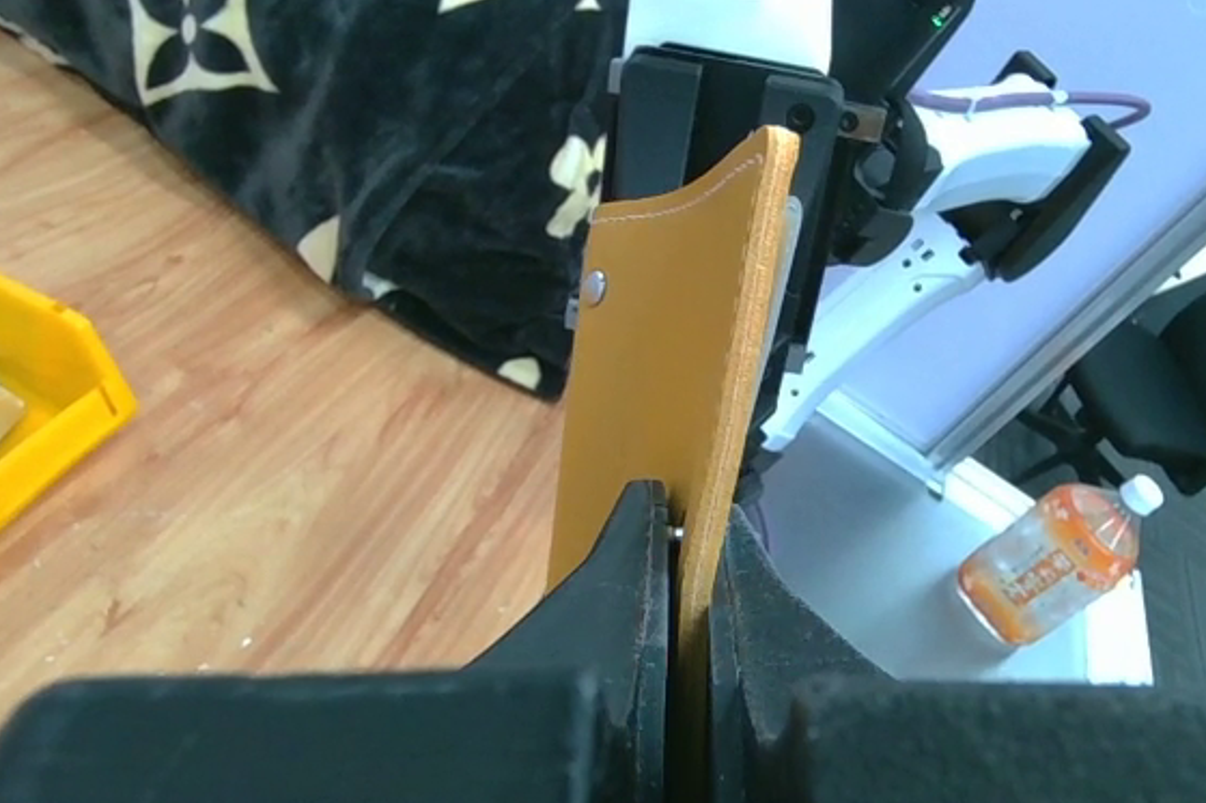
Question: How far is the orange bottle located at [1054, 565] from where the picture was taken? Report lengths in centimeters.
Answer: That's 81.0 cm.

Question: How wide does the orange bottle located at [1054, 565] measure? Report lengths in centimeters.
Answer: I'd say 9.1 cm.

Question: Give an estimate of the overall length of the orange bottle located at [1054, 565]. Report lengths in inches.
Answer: Around 7.9 in, longest side.

